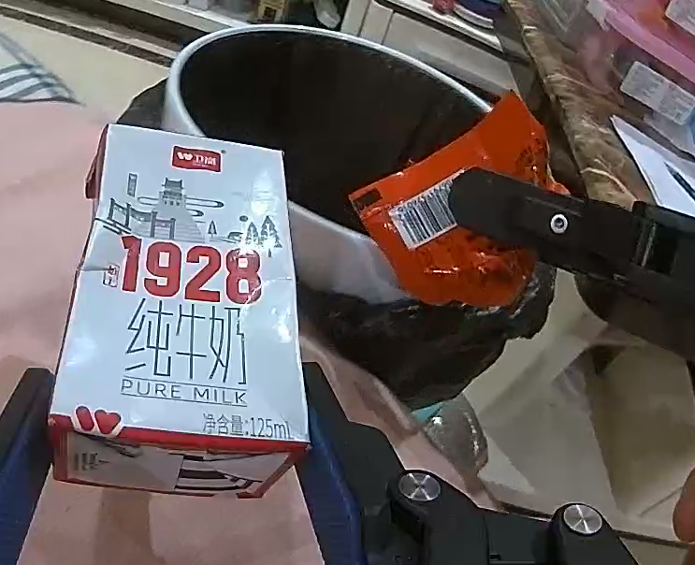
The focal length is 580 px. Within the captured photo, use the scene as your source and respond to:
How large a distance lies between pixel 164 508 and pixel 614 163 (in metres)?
0.506

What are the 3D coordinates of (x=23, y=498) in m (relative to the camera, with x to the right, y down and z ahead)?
(-0.049, 0.037, 0.078)

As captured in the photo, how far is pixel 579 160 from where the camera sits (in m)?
0.513

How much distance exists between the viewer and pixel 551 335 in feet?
1.946

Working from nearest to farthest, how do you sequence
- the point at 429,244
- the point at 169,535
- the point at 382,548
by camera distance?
the point at 382,548 → the point at 169,535 → the point at 429,244

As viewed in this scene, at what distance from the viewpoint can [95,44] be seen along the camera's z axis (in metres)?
1.159

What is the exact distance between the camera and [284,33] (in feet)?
1.053

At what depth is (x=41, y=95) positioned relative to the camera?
9.67 inches

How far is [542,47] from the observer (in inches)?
27.54

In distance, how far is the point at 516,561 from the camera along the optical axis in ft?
0.250

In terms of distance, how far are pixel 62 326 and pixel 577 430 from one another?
758 mm

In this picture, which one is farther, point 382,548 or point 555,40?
point 555,40

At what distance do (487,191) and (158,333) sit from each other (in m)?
0.105

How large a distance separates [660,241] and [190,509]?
141 millimetres

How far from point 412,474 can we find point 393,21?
118.8cm

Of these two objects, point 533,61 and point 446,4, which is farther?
point 446,4

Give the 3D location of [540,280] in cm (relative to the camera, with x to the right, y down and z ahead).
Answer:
(8.7, 0.0, 24.9)

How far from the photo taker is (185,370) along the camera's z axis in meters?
0.100

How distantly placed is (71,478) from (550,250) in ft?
0.437

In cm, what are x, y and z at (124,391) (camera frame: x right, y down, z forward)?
(-3.7, 1.9, 9.2)

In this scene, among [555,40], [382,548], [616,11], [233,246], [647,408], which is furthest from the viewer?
[647,408]

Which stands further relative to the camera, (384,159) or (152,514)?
(384,159)

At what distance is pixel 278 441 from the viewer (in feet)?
0.322
